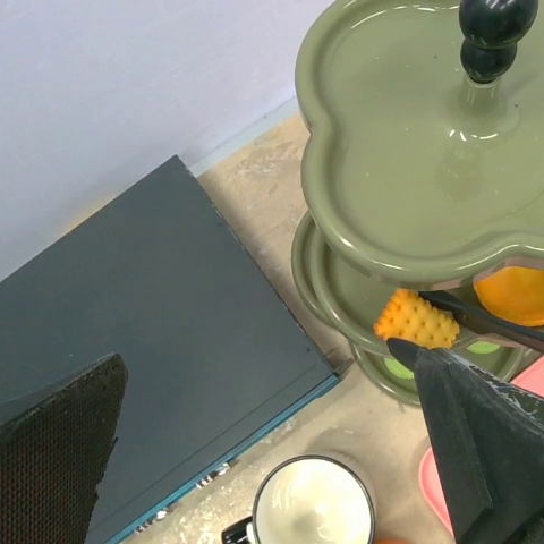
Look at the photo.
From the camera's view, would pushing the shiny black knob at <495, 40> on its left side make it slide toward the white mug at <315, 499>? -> No.
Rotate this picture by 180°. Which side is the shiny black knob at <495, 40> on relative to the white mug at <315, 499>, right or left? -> Left.
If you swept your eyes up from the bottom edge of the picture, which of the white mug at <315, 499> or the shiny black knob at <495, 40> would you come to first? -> The white mug.
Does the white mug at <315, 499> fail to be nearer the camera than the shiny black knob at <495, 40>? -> Yes.
